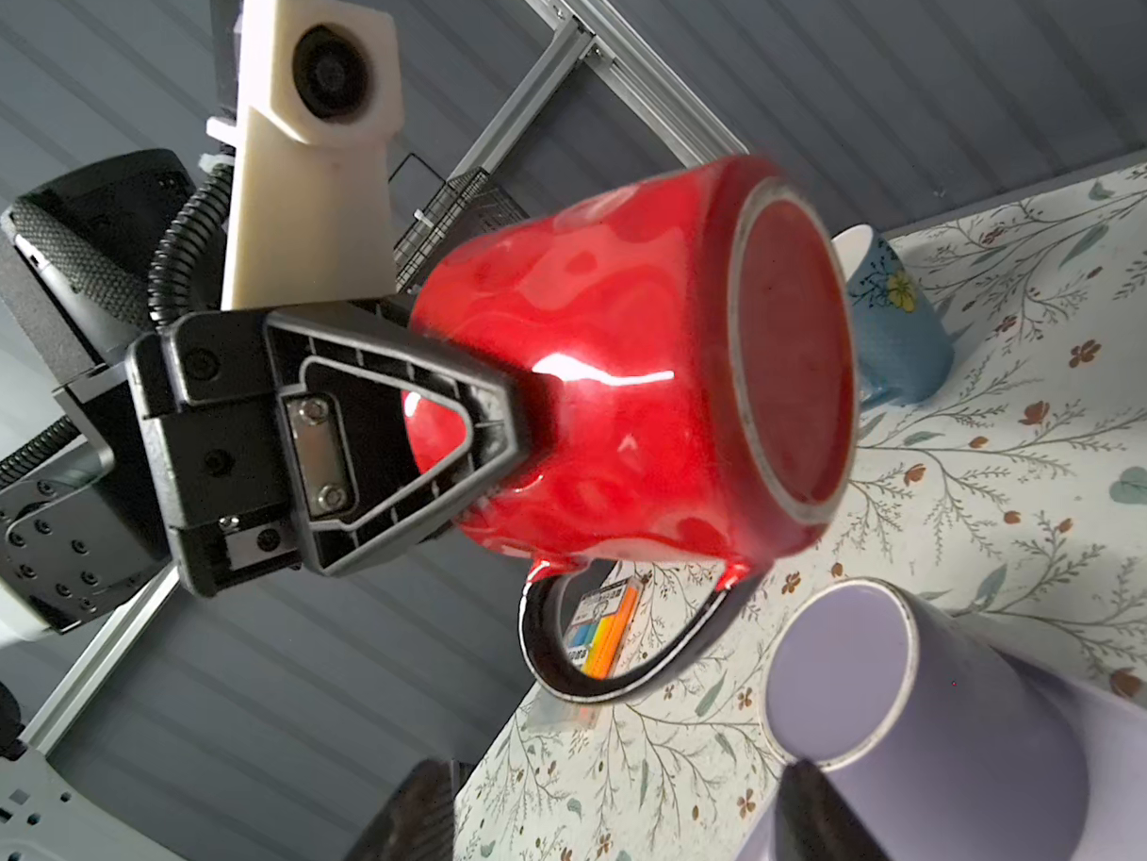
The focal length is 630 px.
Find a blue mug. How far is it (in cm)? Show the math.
Pixel: (903, 339)
Edges: (883, 238), (912, 403)
Apparent size = √((912 - 883)² + (403 - 238)²) = 168 px
Actual size ≈ 10.6 cm
Depth = focal length × actual size / apparent size = 630 × 10.6 / 168 = 39.8 cm
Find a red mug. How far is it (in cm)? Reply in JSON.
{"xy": [658, 308], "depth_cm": 11.2}
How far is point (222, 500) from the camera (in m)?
0.161
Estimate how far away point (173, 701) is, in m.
0.670
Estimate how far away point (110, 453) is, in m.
0.230
